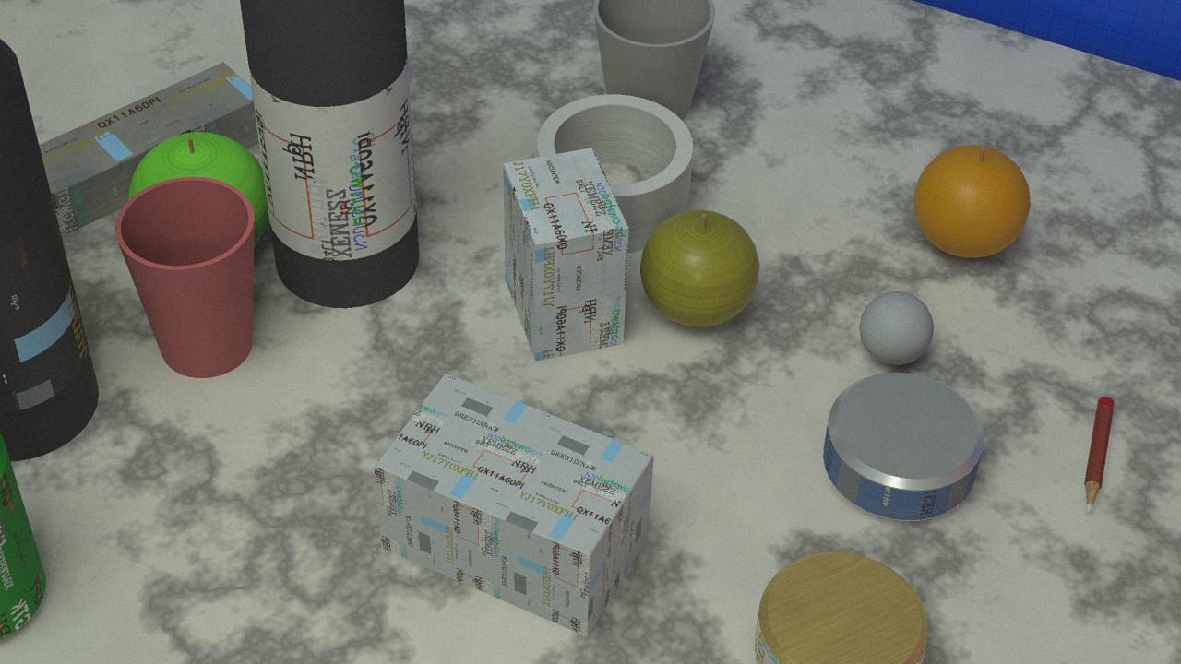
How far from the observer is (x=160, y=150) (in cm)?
112.7

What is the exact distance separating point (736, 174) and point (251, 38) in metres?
0.353

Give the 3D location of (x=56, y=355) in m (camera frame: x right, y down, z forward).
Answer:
(-0.286, 0.013, 1.022)

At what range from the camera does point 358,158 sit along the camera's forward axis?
41.82 inches

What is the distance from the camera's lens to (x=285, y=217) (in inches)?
43.45

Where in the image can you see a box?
[514, 502]

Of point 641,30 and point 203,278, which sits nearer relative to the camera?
point 203,278

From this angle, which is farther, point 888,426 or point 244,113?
point 244,113

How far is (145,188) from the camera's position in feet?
3.501

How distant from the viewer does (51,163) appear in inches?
46.21

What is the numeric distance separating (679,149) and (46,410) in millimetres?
408

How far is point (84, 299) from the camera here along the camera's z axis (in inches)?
45.03

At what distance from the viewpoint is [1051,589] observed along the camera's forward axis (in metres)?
1.009

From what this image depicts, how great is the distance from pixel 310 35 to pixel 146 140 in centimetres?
23.7

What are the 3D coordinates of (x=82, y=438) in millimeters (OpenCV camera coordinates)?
(-284, 60, 1068)

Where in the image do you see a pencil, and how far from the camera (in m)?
[1098,449], 1.066 m

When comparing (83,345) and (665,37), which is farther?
(665,37)

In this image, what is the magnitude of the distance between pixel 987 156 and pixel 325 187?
1.308 feet

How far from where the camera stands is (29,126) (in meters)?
0.939
